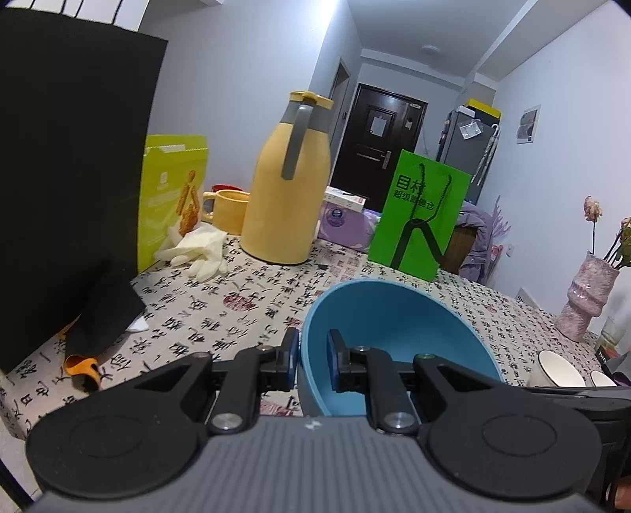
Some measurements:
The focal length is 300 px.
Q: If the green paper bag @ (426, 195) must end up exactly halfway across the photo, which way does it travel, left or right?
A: Left
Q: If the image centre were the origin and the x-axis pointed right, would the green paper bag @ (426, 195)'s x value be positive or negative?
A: Positive
